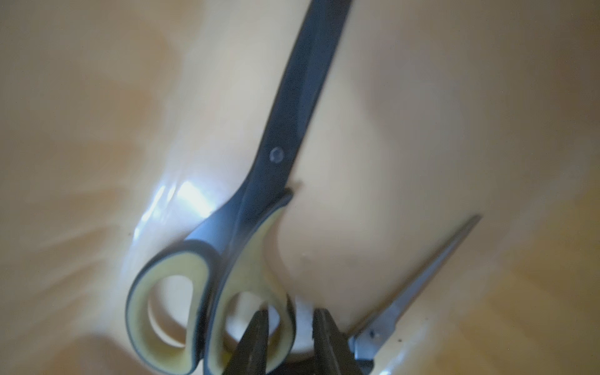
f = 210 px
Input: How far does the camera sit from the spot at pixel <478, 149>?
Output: 3 in
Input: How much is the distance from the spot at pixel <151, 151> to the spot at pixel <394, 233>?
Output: 4 in
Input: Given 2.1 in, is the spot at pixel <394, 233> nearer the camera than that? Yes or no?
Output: no
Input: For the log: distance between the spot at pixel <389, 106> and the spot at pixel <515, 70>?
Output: 2 in
